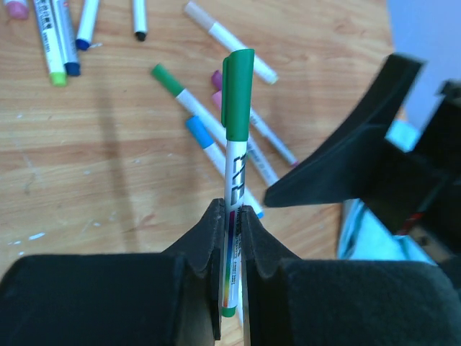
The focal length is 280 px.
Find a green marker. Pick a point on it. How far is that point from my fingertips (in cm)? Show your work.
Where the fingertips would meet: at (233, 210), depth ≈ 14.9 cm
Green marker: at (238, 65), depth ≈ 12.6 cm
Forward = object depth - fingertip depth = 12.6 - 14.9 = -2.3 cm
Right of the fingertips ≈ 0.2 cm
Down from the fingertips ≈ -6.8 cm
Total distance = √(forward² + right² + down²) = √((-2.3)² + 0.2² + (-6.8)²) = 7.2 cm
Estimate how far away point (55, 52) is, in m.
0.20
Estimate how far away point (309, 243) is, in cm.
34.3
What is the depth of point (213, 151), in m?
0.27
